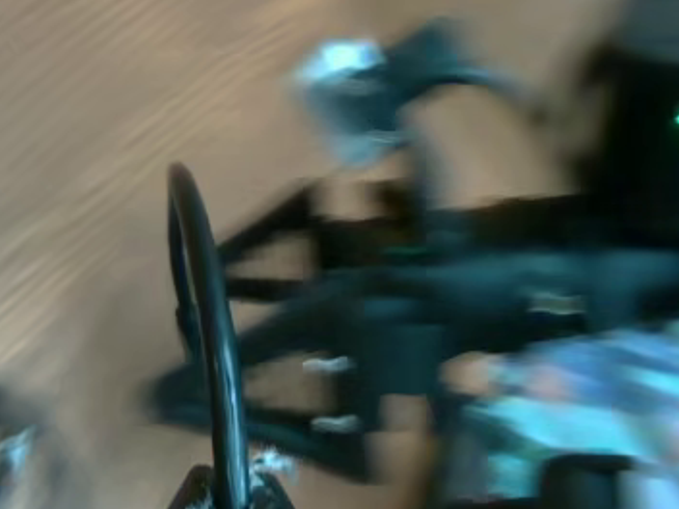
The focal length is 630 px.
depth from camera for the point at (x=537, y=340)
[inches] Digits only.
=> 9.0
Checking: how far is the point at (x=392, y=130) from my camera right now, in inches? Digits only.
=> 8.4
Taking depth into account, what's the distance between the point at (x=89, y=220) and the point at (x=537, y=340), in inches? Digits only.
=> 11.6
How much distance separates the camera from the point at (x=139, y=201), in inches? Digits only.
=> 17.2
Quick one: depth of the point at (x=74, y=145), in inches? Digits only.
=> 16.3
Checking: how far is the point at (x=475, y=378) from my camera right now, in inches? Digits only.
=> 23.3
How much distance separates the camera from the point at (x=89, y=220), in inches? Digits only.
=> 15.7
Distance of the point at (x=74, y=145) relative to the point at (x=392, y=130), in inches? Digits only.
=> 11.3
